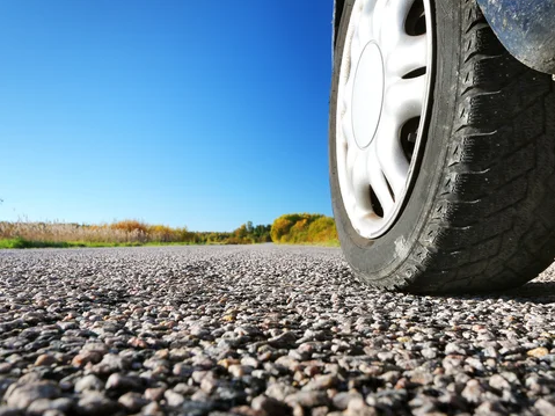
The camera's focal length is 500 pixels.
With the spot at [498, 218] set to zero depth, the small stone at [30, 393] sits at -1.0 in.
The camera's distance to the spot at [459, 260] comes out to 5.8 in.
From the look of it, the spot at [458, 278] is 5.9 in from the camera.
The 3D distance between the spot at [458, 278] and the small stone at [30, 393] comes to 4.7 in.
